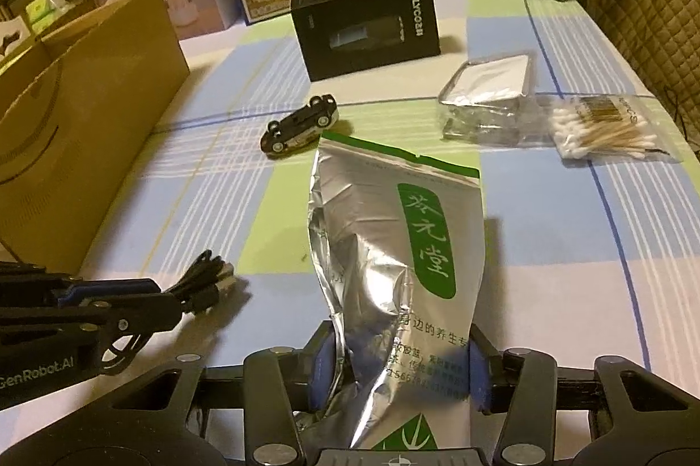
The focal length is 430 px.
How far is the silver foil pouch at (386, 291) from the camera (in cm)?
13.9
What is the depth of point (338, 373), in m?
0.118
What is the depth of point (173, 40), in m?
0.414
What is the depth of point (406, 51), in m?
0.378
